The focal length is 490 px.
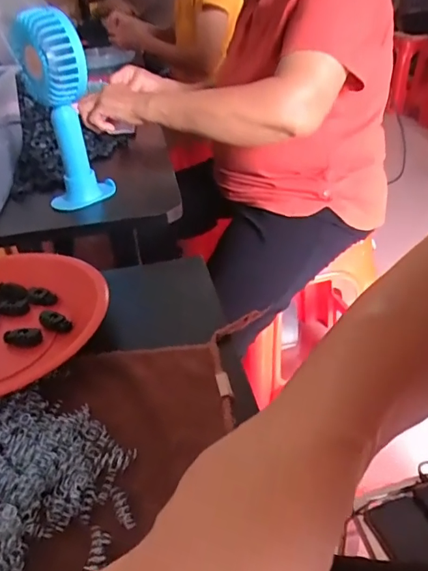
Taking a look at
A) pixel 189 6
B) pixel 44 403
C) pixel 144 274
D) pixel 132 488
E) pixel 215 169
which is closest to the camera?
pixel 132 488

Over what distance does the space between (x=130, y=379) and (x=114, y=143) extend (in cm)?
57.8

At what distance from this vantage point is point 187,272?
470 millimetres

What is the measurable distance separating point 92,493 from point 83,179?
44.3 centimetres

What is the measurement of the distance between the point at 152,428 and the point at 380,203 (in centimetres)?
81.4

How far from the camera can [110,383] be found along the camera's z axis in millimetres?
332

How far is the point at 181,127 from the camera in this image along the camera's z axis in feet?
2.597

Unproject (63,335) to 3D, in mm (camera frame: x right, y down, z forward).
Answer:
(-118, 39, 387)

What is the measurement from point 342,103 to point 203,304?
1.830 feet

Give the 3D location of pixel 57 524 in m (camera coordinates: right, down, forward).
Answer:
(-0.079, 0.120, 0.253)

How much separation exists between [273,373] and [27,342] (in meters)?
0.732

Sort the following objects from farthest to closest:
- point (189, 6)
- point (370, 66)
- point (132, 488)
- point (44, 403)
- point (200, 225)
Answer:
point (189, 6) → point (200, 225) → point (370, 66) → point (44, 403) → point (132, 488)

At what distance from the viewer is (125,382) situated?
0.333 m

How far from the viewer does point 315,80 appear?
78.4 cm

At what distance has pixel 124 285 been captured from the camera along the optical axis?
0.464 m

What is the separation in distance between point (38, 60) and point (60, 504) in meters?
0.472

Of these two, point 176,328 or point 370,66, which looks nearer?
point 176,328

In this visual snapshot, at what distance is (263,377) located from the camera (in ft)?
3.397

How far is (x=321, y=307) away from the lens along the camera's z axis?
1.510m

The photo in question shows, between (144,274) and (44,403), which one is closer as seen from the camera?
(44,403)

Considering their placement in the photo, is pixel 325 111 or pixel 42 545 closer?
pixel 42 545

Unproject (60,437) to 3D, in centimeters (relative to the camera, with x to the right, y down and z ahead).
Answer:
(-9.0, 8.9, 29.3)

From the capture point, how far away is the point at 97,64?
5.060 feet
